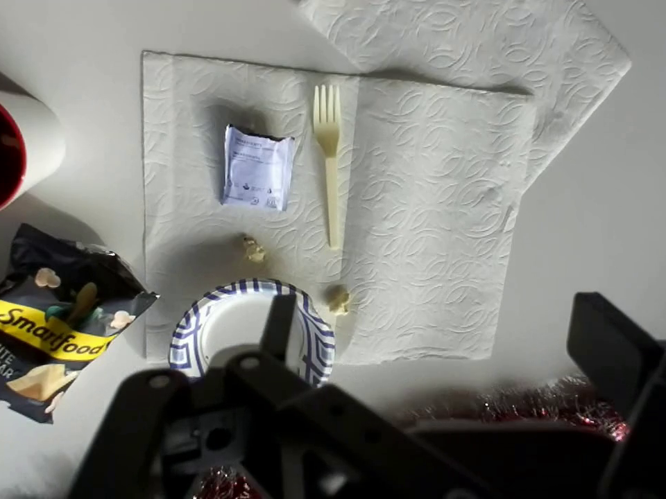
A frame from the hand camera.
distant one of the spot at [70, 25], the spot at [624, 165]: the spot at [624, 165]
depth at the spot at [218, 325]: 489 mm
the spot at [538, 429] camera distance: 96 mm
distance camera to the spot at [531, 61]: 474 mm
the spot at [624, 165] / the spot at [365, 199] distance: 276 mm
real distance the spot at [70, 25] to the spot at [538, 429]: 440 mm
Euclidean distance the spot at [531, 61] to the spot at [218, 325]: 386 mm
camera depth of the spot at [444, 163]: 485 mm
